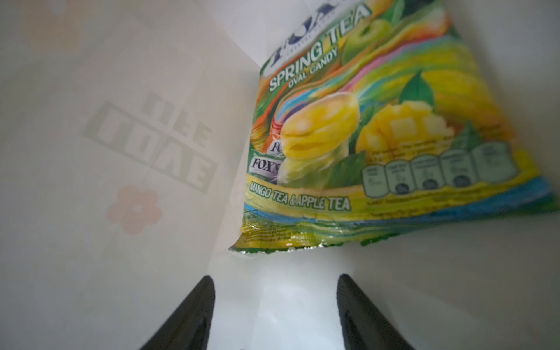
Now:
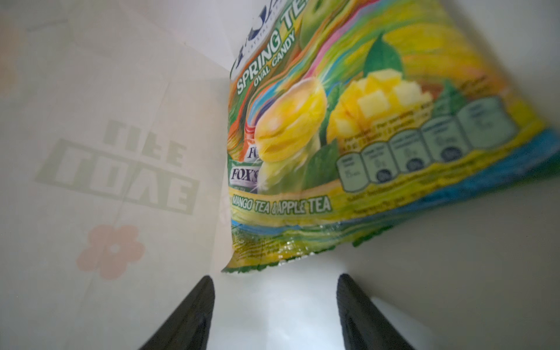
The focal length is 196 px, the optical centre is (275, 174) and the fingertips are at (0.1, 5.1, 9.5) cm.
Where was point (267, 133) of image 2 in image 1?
[294, 132]
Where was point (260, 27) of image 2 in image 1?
[302, 34]
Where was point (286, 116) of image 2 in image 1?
[317, 121]
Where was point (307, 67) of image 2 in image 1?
[345, 82]
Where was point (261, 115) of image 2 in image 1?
[290, 115]
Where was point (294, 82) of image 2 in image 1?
[329, 93]
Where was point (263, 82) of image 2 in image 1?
[298, 86]
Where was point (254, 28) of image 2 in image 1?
[296, 34]
